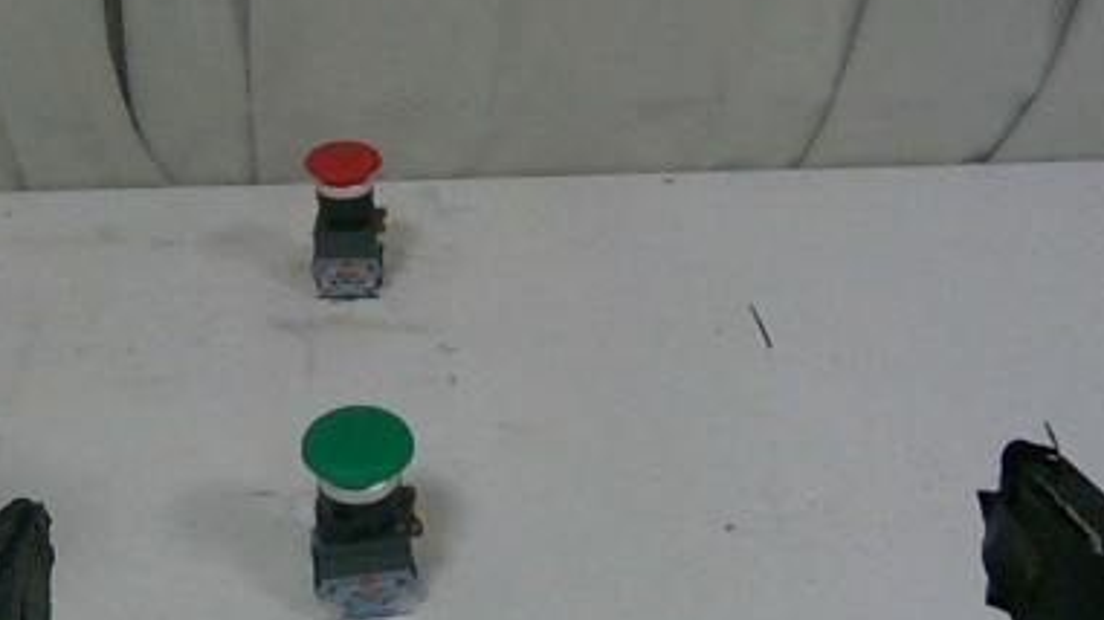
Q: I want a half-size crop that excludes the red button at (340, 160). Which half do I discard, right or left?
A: Left.
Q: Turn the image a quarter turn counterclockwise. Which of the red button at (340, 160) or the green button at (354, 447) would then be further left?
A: The red button.
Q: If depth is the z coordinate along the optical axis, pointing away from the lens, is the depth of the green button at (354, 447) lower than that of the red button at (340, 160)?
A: Yes.
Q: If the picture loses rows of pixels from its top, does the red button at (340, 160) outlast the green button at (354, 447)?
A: No.
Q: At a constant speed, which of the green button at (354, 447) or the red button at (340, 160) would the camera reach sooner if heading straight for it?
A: The green button.
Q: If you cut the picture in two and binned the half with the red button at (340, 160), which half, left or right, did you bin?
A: Left.
